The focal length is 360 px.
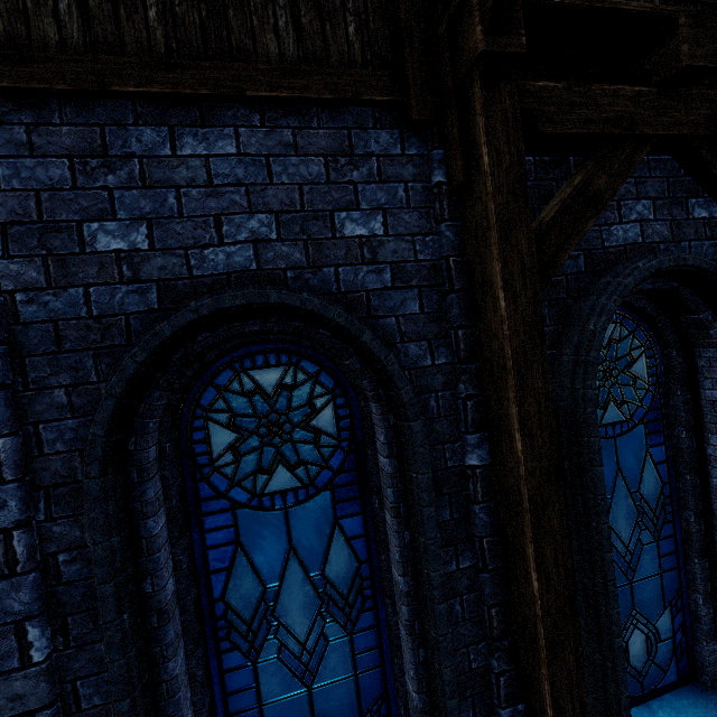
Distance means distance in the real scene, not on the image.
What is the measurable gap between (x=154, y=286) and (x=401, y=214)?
5.31 feet

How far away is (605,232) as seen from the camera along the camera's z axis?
2801 mm

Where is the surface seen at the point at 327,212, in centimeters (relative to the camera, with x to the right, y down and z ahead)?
(-20, -94, 231)

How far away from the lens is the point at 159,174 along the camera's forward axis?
210cm

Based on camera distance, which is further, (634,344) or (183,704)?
(634,344)

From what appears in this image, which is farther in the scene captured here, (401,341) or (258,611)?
(258,611)

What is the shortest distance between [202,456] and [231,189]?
177cm

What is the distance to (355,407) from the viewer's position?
2.76 meters

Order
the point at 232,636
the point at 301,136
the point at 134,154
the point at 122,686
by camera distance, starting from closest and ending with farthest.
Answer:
the point at 122,686, the point at 134,154, the point at 301,136, the point at 232,636

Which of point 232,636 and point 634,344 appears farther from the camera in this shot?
point 634,344

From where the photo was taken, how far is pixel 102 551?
1.77 m

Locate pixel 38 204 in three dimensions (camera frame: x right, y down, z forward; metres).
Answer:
(-1.75, -0.84, 1.96)

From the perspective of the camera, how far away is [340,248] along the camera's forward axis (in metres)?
2.33

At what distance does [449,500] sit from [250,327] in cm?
177

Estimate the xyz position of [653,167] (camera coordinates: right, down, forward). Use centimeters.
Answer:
(240, -155, 291)

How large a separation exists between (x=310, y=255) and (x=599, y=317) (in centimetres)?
202

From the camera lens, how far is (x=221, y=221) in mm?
2170

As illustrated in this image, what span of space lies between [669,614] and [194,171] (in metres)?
5.47

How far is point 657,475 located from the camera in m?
3.40

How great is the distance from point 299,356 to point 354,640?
86.9 inches

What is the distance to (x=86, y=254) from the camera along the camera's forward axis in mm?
2010

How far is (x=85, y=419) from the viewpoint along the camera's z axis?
200 centimetres

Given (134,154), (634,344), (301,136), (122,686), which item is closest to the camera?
(122,686)
